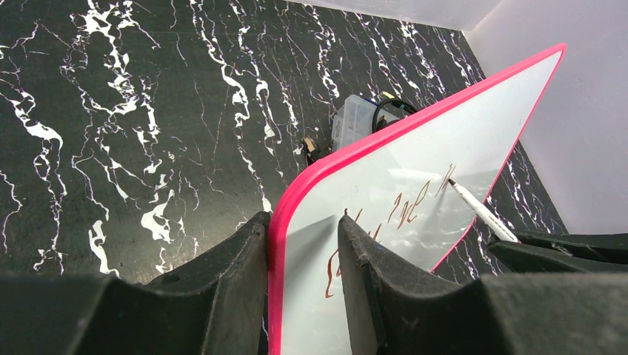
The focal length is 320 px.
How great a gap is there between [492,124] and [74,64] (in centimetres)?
43.0

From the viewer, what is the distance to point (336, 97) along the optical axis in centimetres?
53.0

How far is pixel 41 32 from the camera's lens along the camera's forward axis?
344mm

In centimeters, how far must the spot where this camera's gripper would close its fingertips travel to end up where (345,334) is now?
16.4

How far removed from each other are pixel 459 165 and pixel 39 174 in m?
0.38

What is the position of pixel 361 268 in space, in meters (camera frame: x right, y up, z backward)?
(0.014, -0.023, -0.084)

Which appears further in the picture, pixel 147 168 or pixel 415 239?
pixel 147 168

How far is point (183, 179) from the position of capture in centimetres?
36.0

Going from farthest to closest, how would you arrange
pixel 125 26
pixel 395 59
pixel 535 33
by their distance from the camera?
1. pixel 535 33
2. pixel 395 59
3. pixel 125 26

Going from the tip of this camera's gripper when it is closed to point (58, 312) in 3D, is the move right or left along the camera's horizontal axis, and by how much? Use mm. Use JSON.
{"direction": "left", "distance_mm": 22}

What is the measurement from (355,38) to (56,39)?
472 millimetres

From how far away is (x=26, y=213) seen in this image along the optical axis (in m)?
0.28

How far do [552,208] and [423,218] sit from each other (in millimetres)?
680

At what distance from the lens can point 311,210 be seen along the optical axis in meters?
0.13

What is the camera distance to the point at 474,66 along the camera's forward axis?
829mm

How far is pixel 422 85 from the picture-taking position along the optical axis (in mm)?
671

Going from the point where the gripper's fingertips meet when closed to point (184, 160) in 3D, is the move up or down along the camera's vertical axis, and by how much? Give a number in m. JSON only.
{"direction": "up", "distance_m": 0.041}

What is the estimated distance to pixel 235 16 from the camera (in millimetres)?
489

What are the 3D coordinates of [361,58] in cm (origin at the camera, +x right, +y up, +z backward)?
(10.1, 23.2, -60.4)

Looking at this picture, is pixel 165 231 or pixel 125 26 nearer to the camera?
pixel 165 231

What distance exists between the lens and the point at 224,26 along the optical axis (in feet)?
1.55

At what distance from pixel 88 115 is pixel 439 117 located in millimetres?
346

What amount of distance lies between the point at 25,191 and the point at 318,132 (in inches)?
13.62

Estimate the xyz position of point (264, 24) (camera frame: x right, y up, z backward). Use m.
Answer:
(-0.071, 0.251, -0.511)

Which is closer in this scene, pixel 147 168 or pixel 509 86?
pixel 509 86

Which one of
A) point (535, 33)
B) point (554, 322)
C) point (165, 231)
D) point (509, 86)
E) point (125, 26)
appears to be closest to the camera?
point (554, 322)

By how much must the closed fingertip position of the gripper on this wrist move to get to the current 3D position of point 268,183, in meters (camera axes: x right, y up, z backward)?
(-0.048, 0.014, -0.260)
